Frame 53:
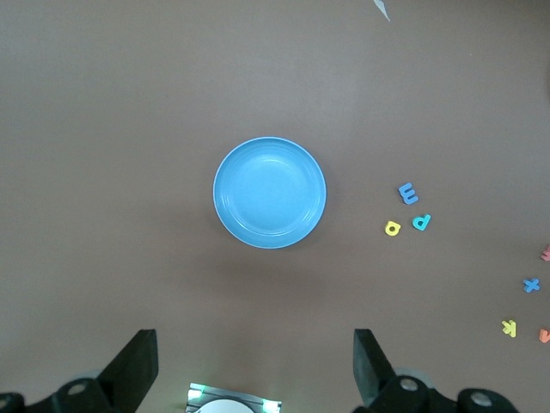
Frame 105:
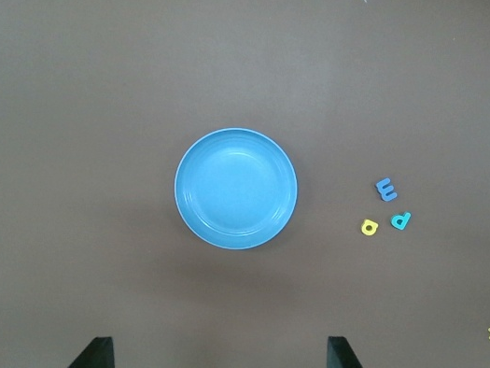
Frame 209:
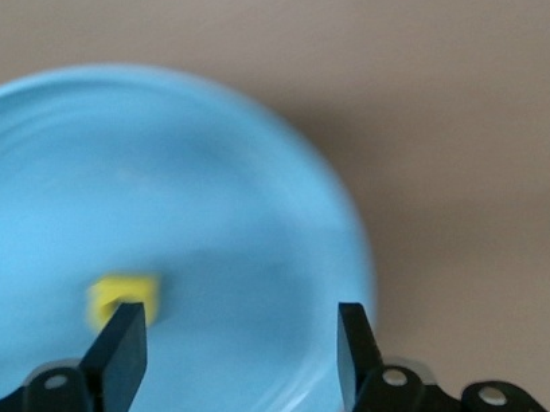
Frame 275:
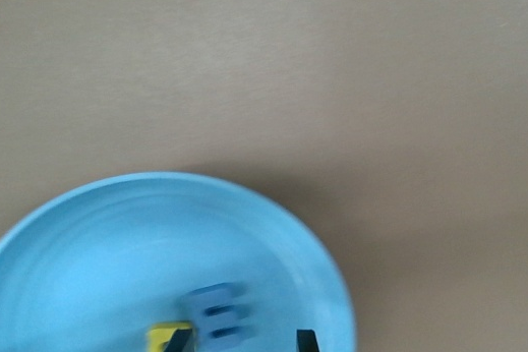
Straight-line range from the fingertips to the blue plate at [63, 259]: 107 mm.
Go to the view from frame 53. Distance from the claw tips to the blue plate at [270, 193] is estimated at 446 mm.
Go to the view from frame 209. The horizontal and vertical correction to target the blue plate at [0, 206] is 97 mm to the left and 29 mm up.
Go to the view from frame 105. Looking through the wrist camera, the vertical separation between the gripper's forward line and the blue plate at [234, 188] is 56 mm up.
